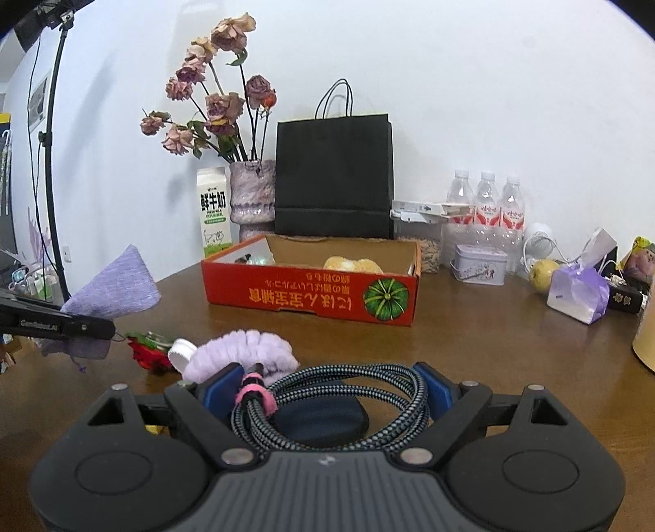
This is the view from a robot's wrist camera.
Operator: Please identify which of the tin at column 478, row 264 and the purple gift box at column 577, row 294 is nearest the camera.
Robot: The purple gift box
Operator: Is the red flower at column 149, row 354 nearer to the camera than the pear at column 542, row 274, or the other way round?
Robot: The red flower
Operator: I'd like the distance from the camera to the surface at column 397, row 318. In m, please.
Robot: 0.388 meters
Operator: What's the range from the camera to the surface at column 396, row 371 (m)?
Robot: 0.134 meters
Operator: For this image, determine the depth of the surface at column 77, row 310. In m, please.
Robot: 0.201 meters
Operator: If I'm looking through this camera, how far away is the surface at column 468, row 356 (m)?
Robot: 0.319 meters
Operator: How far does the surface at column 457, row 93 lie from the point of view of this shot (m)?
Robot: 0.534 meters
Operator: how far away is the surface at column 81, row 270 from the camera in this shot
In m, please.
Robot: 1.161 meters
